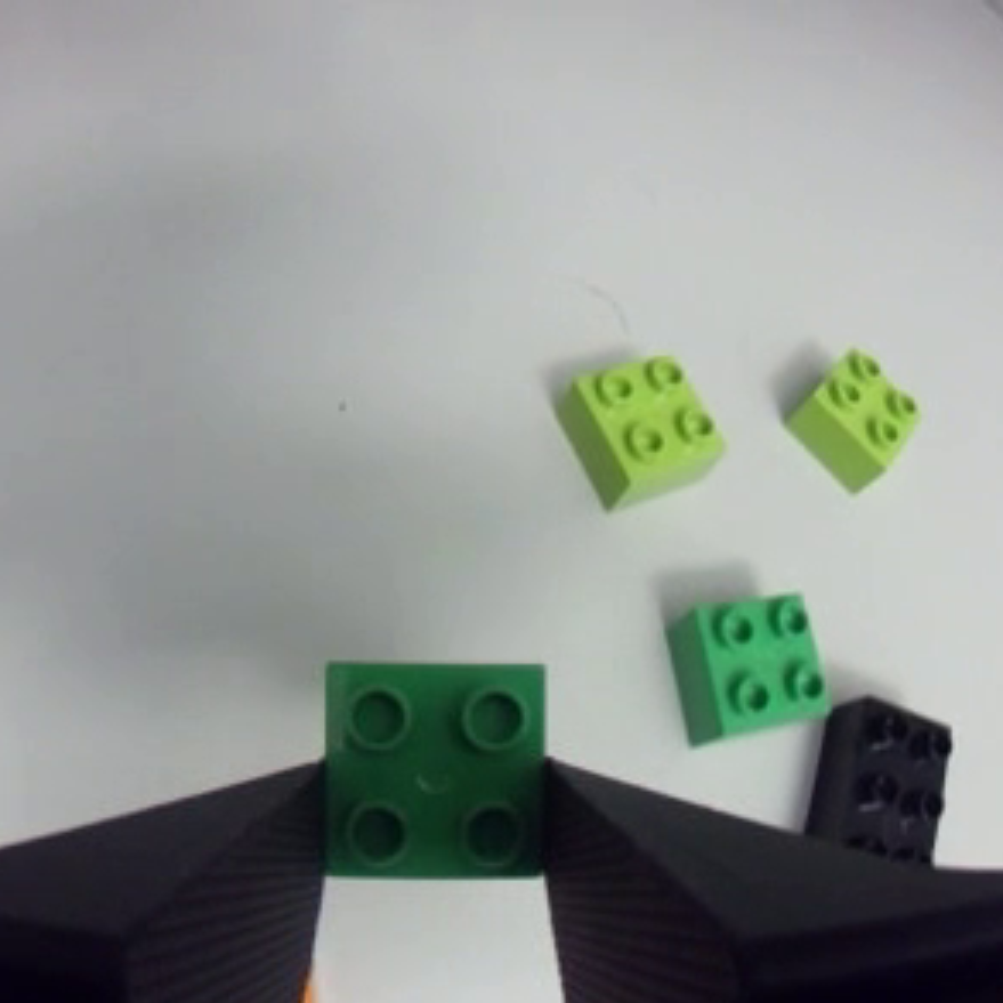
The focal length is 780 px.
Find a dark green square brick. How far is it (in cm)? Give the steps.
Pixel: (433, 771)
Edge pixels: (436, 665), (436, 878)
Apparent size = 878 - 665 = 213 px
True size: about 3.1 cm
Distance from the camera = focal length * true size / apparent size = 780 * 3.1 / 213 = 11.4 cm
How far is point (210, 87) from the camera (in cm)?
24.0
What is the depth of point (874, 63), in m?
0.328
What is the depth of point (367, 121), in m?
0.241
